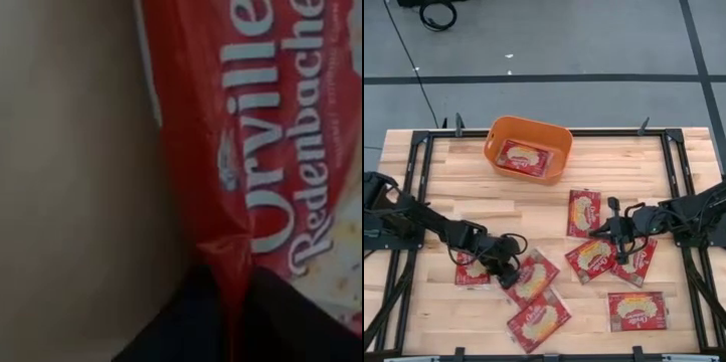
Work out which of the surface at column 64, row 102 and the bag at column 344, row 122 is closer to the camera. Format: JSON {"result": "surface at column 64, row 102"}
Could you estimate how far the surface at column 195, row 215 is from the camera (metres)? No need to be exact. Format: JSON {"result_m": 0.10}
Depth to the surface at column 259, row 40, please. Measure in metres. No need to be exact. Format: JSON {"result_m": 0.10}
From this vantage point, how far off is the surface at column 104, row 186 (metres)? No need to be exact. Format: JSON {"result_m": 0.10}
